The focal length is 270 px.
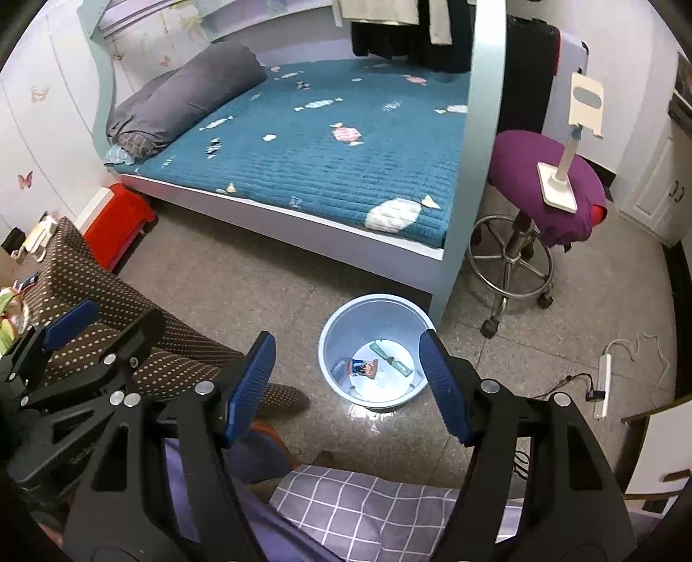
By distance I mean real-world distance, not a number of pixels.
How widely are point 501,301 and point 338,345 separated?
47.5 cm

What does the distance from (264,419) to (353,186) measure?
0.708 meters

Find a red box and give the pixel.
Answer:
[117, 221]

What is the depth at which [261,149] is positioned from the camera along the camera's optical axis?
0.709m

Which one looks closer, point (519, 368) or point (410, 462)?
point (410, 462)

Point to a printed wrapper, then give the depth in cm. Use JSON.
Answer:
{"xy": [363, 368], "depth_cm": 73.7}

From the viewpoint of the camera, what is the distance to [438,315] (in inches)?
23.61

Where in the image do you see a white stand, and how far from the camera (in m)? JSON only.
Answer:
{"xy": [562, 173], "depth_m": 0.358}

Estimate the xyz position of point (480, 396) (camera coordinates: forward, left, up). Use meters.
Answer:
(0.070, -0.042, -0.041)

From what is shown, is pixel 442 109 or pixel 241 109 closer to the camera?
pixel 442 109

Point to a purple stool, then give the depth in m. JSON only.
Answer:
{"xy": [520, 167], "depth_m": 0.435}

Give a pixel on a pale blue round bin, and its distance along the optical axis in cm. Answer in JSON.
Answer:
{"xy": [335, 329], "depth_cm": 59.4}

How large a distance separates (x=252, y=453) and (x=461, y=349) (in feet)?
2.092

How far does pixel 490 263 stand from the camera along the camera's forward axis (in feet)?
2.814

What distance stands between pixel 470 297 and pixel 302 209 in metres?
0.606

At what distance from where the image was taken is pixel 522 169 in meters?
0.431

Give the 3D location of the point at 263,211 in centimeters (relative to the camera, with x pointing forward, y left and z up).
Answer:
(61.3, 20.5, 13.2)

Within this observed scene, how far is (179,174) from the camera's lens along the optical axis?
75.8cm

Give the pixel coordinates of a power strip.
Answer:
(603, 385)

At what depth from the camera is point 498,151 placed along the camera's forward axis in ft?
1.549

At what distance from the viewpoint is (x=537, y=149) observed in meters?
0.462

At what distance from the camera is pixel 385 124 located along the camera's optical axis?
675mm

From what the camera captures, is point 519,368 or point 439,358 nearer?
point 439,358
